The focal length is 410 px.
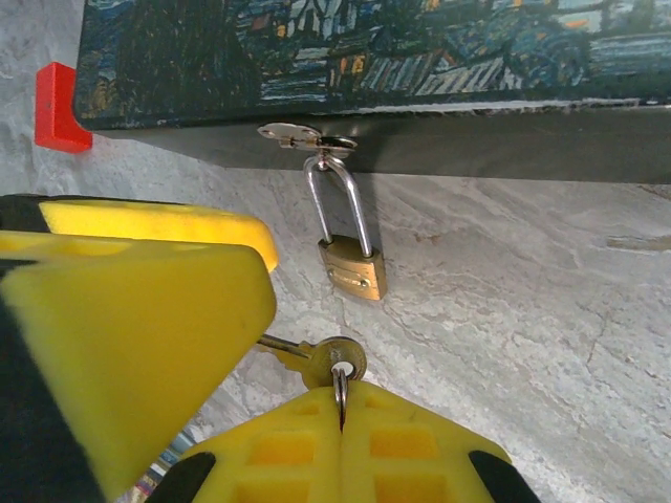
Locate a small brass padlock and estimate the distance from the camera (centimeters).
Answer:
(354, 268), 17.7 centimeters

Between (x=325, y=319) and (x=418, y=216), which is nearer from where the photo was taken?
(x=418, y=216)

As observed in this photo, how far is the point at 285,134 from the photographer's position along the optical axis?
5.19 inches

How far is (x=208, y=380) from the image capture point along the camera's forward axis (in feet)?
0.217

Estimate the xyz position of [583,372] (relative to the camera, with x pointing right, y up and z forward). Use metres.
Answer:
(0.092, -0.045, 0.152)

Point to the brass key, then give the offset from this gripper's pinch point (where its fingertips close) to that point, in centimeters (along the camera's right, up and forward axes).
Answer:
(327, 361), offset (-0.3, 1.1, -0.2)

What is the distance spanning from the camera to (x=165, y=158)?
0.926 feet

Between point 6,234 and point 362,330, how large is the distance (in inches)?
6.01

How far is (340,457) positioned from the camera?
0.062 m

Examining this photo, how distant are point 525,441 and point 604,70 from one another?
13.9 cm

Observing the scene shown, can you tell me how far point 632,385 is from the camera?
144 mm

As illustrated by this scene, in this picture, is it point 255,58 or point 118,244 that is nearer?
point 118,244

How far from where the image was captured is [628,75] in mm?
78

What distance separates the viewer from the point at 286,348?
9.5cm

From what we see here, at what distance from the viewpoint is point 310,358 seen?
0.092 m

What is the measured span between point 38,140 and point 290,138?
28.8cm

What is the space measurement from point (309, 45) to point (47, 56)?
15.22 inches

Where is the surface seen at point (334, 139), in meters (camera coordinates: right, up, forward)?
(-0.001, 0.037, 0.136)
